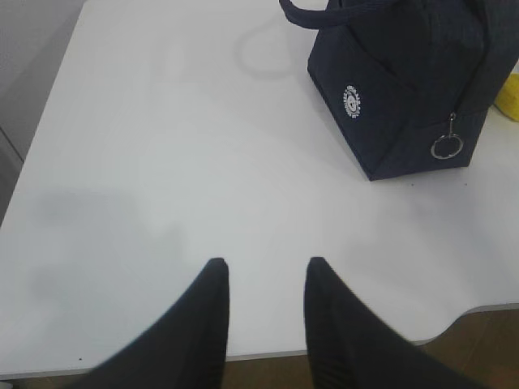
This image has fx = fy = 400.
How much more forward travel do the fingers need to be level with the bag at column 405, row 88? 7.4 in
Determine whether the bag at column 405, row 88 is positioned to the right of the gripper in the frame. Yes
